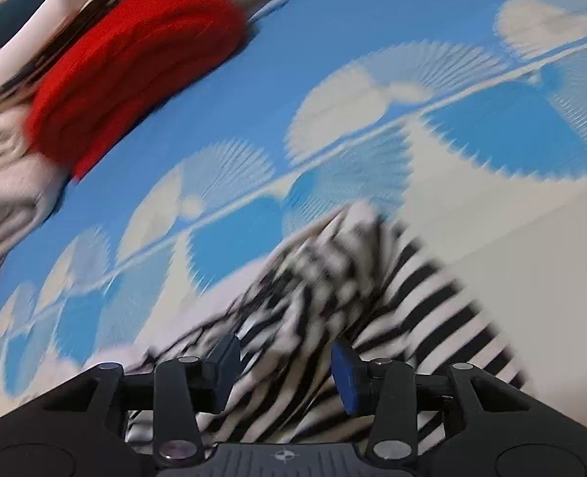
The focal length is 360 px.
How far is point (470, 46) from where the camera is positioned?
0.355 m

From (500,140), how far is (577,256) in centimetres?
12.6

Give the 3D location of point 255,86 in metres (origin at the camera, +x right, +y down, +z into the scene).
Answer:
(-0.061, -0.248, 0.555)

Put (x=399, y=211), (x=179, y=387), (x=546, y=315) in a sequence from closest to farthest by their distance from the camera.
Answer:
(x=179, y=387) < (x=546, y=315) < (x=399, y=211)

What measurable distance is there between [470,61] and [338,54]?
0.666 ft

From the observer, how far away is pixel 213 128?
551 millimetres

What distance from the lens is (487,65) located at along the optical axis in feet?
1.069

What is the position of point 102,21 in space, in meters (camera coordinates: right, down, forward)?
(-0.412, -0.484, 0.612)

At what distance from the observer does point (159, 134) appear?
2.181 feet

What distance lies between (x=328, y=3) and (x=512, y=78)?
0.465m

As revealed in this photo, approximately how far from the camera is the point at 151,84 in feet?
2.308

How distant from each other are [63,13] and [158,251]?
2.095 ft

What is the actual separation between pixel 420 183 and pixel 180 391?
0.272 meters

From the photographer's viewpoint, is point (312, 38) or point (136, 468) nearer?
point (136, 468)

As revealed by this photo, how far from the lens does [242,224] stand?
0.390m

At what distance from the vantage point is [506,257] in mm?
225

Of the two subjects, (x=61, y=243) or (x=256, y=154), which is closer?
(x=256, y=154)

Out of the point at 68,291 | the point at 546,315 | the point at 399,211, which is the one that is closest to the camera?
the point at 546,315

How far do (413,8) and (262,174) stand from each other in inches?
14.33

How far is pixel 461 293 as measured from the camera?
0.229m

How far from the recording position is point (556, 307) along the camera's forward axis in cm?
18.9

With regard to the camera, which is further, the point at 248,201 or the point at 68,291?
the point at 68,291

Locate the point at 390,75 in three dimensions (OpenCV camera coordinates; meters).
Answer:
(0.117, -0.197, 0.396)
